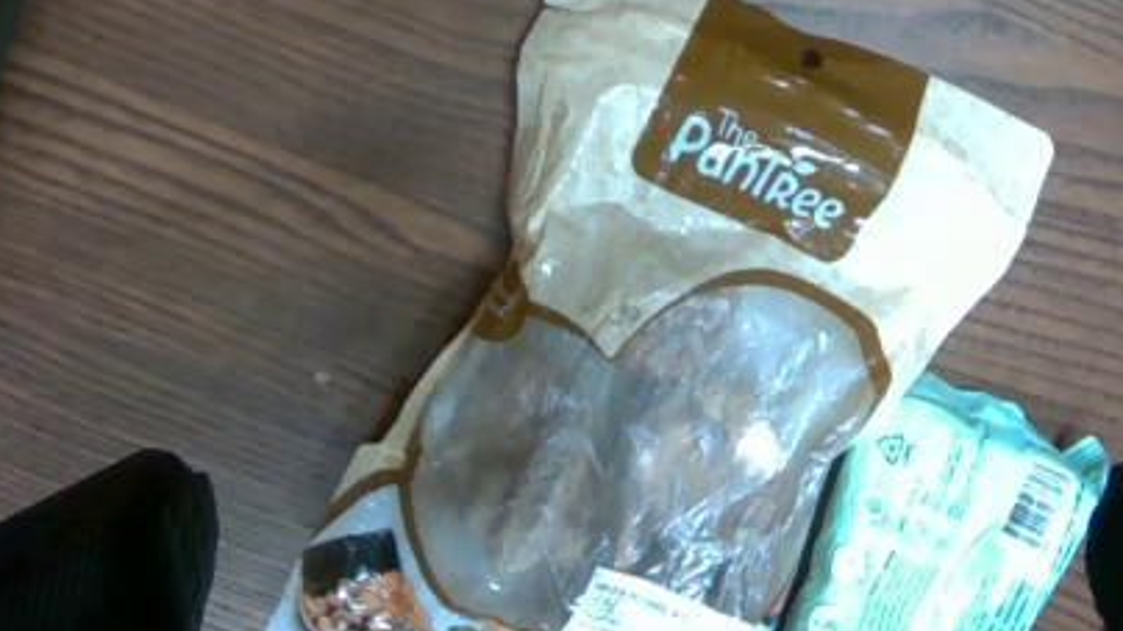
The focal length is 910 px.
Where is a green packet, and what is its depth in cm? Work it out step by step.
Position in the image: (960, 507)
Opposite edges: (826, 516), (1047, 599)
Size in the image = √((1047 − 826)² + (599 − 516)²) = 236 px
Actual size ≈ 7.1 cm
Depth = focal length × actual size / size in the image = 910 × 7.1 / 236 = 27.4 cm
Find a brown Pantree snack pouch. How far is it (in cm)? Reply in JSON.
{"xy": [776, 195], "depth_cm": 25.2}
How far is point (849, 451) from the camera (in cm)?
27.1
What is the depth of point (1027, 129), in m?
0.27
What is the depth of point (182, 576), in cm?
9.4
